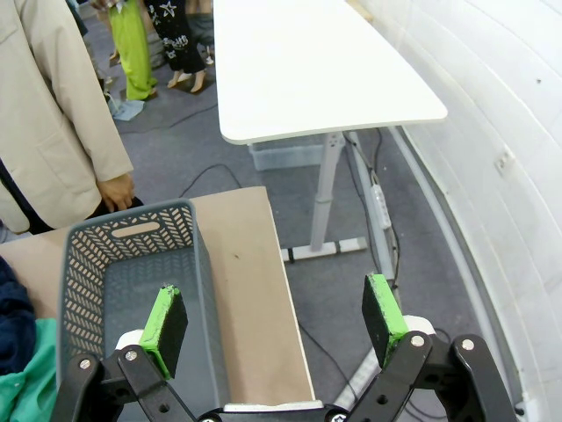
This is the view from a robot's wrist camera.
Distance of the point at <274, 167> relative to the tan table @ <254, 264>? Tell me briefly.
Roughly 1.34 m in a straight line.

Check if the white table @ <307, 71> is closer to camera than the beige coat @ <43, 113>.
No

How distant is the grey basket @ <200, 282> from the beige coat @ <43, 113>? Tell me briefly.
It's about 0.48 m.

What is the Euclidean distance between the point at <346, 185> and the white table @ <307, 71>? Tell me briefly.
It comes to 0.97 m.

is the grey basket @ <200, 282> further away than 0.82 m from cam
No

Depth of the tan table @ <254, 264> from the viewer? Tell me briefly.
Estimated at 0.52 m.

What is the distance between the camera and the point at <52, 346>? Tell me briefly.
0.39 m or so.

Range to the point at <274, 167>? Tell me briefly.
That's 1.82 m.

